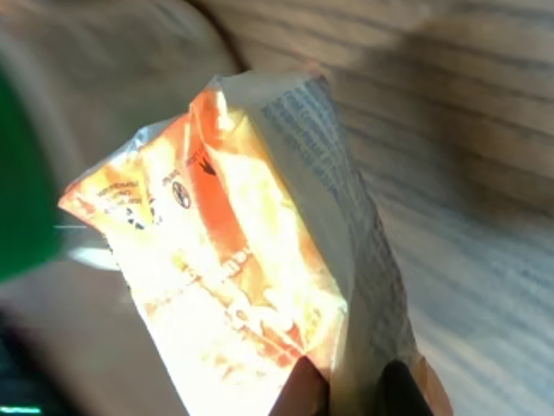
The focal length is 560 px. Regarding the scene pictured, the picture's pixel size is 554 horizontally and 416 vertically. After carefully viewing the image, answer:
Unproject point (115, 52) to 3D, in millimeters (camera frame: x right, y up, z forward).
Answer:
(-41, 40, 149)

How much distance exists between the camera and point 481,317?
138 millimetres

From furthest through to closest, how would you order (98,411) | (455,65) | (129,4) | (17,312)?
(17,312), (98,411), (129,4), (455,65)

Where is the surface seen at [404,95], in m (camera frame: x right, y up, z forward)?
(0.031, 0.027, 0.129)

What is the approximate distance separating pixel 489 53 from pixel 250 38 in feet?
0.256

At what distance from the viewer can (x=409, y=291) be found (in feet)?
0.507

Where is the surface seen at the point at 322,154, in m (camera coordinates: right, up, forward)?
(0.008, 0.009, 0.093)

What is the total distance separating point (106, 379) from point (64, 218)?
0.321 m

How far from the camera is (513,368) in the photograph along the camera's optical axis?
0.136 m

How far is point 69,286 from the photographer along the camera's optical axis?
1.346ft

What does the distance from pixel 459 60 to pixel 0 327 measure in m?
0.571

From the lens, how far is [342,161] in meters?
0.096

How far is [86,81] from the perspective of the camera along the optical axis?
14.2 cm

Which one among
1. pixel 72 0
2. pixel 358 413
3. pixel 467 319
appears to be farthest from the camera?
pixel 72 0

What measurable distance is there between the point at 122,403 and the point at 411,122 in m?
0.364

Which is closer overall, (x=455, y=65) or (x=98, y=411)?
(x=455, y=65)

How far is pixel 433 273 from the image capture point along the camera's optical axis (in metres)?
0.145

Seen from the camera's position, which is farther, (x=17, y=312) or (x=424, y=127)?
(x=17, y=312)

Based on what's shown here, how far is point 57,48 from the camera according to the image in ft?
0.464

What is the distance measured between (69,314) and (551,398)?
37.8 cm

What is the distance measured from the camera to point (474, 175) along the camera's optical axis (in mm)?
123

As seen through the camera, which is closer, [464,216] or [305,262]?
[305,262]

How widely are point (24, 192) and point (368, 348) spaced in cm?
9.0
